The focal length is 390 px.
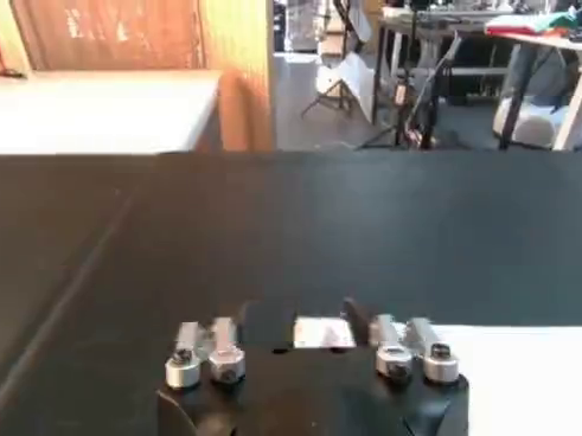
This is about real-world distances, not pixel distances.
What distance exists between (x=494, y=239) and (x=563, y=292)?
0.075 m

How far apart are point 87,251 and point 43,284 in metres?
0.049

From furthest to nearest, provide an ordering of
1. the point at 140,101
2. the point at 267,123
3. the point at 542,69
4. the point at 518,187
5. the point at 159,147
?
the point at 542,69 > the point at 267,123 > the point at 140,101 > the point at 159,147 > the point at 518,187

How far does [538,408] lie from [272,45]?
2.876ft

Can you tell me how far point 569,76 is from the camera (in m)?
2.733

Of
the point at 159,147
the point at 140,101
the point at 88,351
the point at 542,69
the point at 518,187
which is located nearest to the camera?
the point at 88,351

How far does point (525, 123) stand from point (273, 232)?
288.8 cm

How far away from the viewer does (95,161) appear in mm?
529

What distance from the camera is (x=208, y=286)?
317 millimetres

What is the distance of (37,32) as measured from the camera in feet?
3.793

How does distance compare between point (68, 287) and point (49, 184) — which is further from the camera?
point (49, 184)

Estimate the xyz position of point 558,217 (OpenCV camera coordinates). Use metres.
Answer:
(0.271, -0.001, 0.401)

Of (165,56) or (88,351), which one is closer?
(88,351)

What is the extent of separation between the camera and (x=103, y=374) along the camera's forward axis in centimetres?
24.6

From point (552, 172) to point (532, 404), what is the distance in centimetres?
36.6

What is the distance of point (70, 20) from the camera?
113.9cm

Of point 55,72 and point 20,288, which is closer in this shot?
point 20,288

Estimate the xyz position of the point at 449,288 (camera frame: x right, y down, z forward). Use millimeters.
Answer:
(127, 56, 315)

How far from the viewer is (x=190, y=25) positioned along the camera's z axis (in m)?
1.134

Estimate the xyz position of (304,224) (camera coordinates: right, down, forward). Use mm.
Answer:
(13, 7, 395)

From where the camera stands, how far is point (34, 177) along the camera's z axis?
492mm

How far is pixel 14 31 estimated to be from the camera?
44.55 inches

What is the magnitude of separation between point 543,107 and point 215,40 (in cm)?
256.5
